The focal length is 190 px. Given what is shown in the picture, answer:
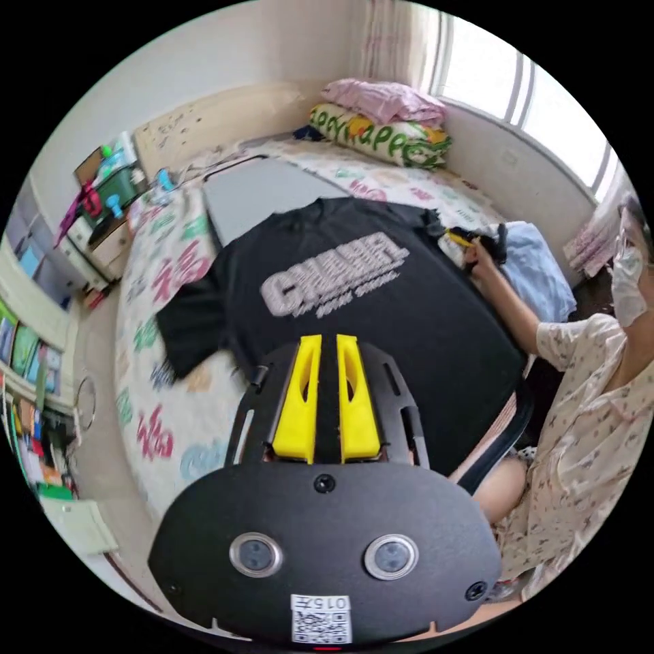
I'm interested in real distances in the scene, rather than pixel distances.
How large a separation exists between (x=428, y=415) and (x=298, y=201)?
2.923 feet

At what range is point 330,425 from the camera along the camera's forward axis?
37.3 centimetres

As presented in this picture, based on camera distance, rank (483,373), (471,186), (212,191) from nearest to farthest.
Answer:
(483,373), (212,191), (471,186)

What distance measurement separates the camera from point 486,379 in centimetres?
41.0

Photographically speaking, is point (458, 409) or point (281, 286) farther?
point (281, 286)

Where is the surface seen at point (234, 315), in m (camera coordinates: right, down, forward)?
(-0.253, -0.048, 0.467)

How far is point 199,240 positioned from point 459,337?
101.0 cm

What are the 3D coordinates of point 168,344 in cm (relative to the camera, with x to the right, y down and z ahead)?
(-46.2, 3.2, 43.2)

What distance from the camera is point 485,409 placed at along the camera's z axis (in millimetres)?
379

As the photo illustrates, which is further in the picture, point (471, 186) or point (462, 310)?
point (471, 186)

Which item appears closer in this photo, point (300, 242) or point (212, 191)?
point (300, 242)

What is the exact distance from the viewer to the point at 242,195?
756 mm

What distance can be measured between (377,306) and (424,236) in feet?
1.305

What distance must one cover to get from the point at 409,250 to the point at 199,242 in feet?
2.673

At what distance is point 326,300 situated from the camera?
1.602 feet

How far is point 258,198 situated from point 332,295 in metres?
0.675

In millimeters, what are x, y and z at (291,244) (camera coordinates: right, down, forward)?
(-124, -283, 572)

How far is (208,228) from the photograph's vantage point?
2.207 feet

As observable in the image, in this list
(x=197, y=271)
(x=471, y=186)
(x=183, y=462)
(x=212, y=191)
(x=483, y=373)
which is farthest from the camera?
(x=471, y=186)

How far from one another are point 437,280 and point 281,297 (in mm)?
467

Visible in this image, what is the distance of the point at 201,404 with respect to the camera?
38.9 centimetres

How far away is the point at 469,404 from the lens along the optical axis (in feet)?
1.271

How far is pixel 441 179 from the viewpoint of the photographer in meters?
1.057
